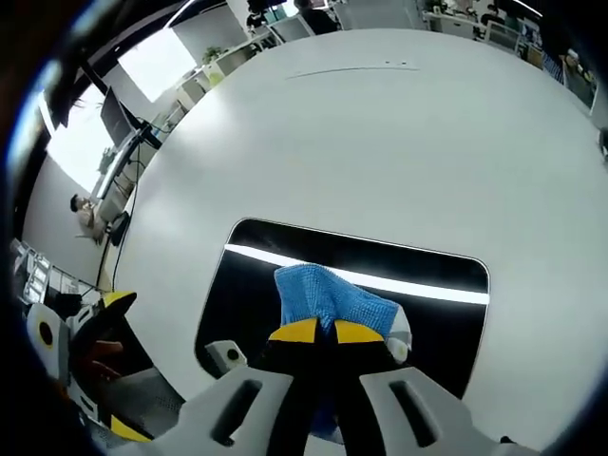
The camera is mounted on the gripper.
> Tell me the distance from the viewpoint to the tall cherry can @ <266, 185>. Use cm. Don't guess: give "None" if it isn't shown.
None
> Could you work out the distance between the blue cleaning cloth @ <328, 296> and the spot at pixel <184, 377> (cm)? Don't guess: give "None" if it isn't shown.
Just about 20.1 centimetres.
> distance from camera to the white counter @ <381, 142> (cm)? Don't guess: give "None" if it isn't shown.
Depth: 19.1 centimetres.
